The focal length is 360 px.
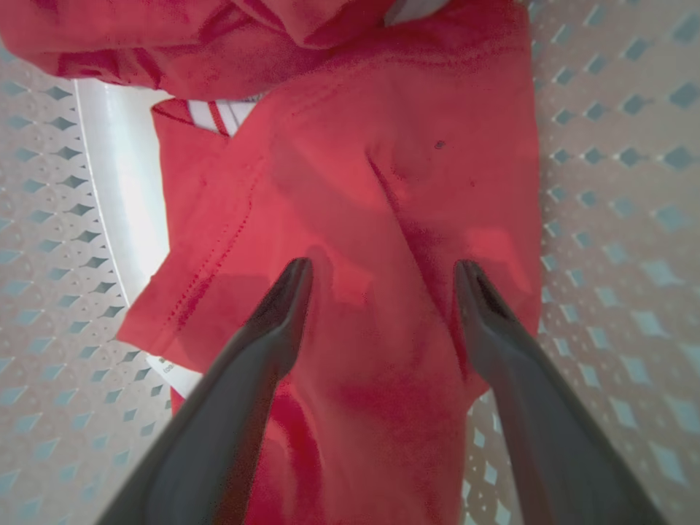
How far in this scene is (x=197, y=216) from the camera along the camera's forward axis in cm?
15.7

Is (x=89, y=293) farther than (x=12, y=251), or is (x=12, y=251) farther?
(x=89, y=293)

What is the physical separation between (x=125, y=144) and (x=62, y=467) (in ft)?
0.424

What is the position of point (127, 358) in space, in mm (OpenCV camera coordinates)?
(-99, 43, 163)

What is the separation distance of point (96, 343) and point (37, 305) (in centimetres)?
2.8

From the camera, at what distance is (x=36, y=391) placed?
0.129 meters

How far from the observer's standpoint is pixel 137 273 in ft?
0.558

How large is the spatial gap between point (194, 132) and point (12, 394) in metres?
0.116

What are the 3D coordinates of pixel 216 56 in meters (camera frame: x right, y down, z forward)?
(-0.045, -0.070, 0.120)

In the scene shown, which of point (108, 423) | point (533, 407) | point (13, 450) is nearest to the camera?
point (533, 407)

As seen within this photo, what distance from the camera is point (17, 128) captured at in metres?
0.124

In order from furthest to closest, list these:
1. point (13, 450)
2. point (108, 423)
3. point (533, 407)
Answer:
point (108, 423)
point (13, 450)
point (533, 407)

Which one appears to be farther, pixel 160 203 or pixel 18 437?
pixel 160 203

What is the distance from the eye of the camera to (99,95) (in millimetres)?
148

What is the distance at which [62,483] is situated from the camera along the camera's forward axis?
0.127 metres

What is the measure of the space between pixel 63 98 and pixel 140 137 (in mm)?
30

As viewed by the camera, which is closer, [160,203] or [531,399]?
[531,399]

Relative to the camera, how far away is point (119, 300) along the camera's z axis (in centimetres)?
16.2

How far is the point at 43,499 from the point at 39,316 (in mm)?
62

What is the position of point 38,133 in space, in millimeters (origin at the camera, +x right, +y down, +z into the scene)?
(-114, -47, 130)

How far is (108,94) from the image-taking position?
15.0 centimetres

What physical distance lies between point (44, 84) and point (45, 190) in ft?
0.128

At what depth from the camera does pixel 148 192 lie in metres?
0.168
